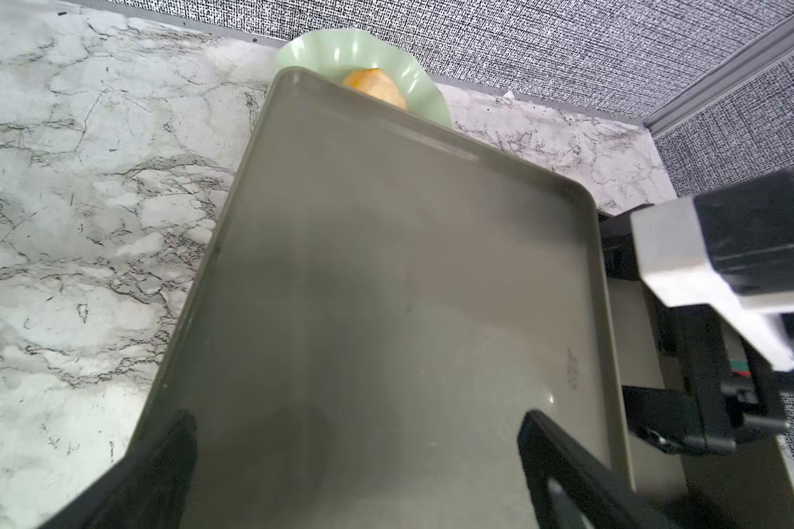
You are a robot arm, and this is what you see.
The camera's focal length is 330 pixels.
Query: how much to move the arm left or right and up or down so it lines up with the green plate near column 330, row 48
A: 0.024 m right, 0.099 m up B: 0.024 m left, 0.099 m down C: 0.024 m right, 0.099 m down D: 0.024 m left, 0.099 m up
Result: D
